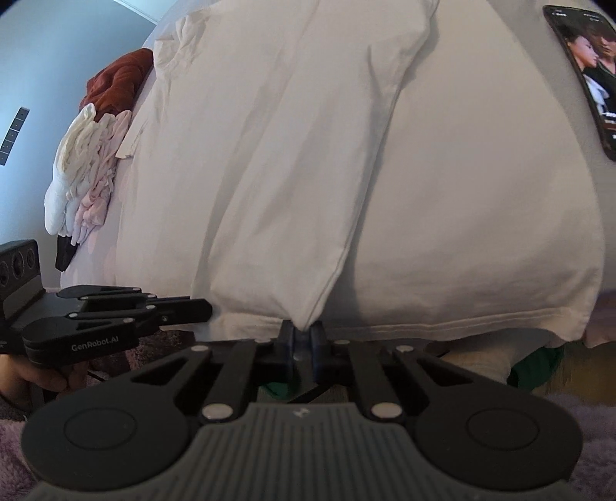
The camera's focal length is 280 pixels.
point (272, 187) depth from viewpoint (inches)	7.3
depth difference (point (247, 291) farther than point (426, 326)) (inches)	1.0
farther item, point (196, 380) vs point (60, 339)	point (60, 339)
